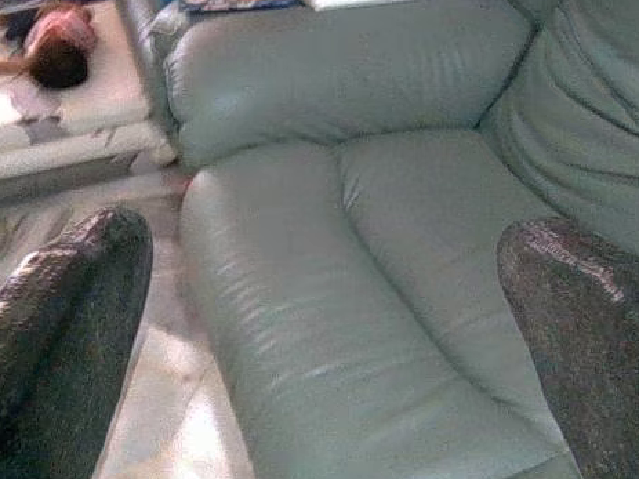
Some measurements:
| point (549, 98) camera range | 83 cm |
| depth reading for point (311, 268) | 70 cm |
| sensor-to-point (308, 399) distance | 56 cm |
